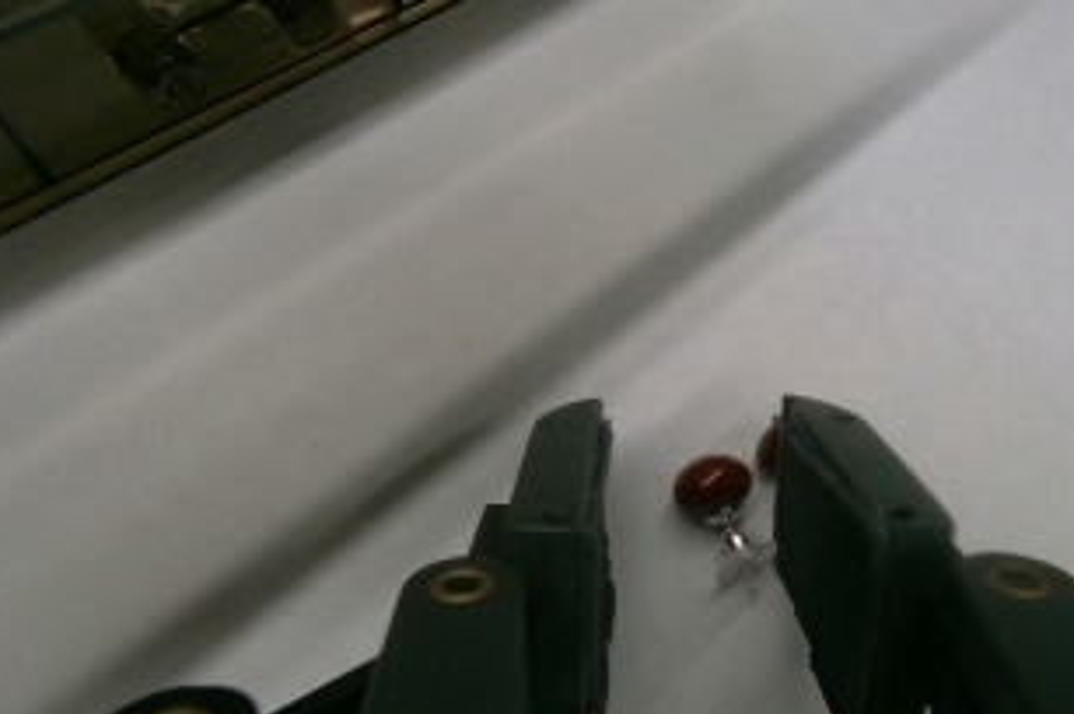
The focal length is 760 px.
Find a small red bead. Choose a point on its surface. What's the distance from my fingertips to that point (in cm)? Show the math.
Where the fingertips would meet: at (677, 470), depth: about 11.4 cm
Small red bead: at (711, 484), depth: about 11.3 cm
Forward = object depth - fingertip depth = 11.3 - 11.4 = -0.1 cm
Right of the fingertips: about 0.5 cm
Down from the fingertips: about 0.2 cm
Straight-line distance = sqrt(forward^2 + right^2 + down^2) = sqrt((-0.1)^2 + 0.5^2 + 0.2^2) = 0.5 cm
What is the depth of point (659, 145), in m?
0.150
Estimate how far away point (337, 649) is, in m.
0.103
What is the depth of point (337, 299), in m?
0.129
